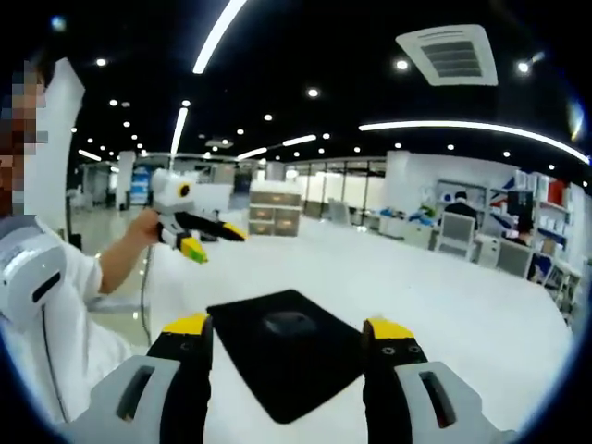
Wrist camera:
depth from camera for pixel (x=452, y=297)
0.38 m.
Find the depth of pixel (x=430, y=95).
Roughly 1.94 m from the viewpoint.
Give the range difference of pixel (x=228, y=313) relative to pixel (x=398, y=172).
Roughly -4.31 m.
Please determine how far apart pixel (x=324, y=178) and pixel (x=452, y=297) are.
5.72 m
